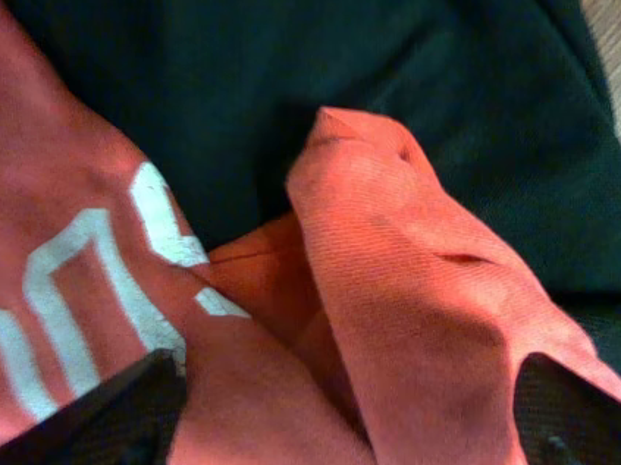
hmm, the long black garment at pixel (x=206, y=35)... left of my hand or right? left
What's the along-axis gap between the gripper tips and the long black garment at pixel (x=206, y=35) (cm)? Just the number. 7
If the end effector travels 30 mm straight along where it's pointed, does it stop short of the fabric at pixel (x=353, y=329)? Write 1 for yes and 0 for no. 0
